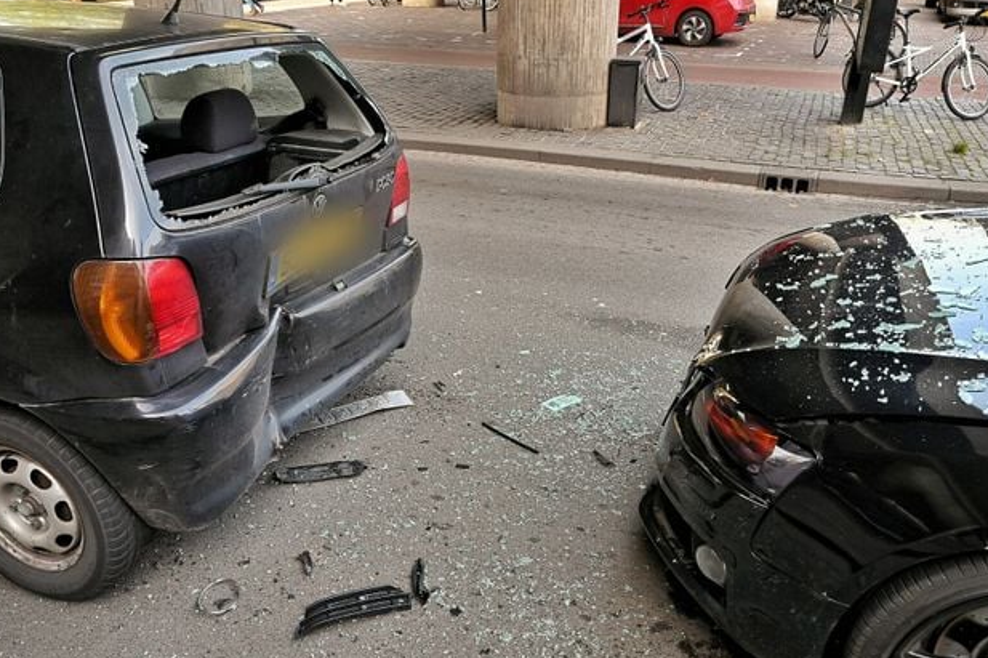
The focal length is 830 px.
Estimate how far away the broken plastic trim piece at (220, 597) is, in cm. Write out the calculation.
Endpoints: (194, 597), (240, 597)
Actual span ≈ 15.0 cm
Span in the image = 240 − 194 = 46 px
Distance = focal length × actual span / span in the image = 830 × 15.0 / 46 = 270.7 cm
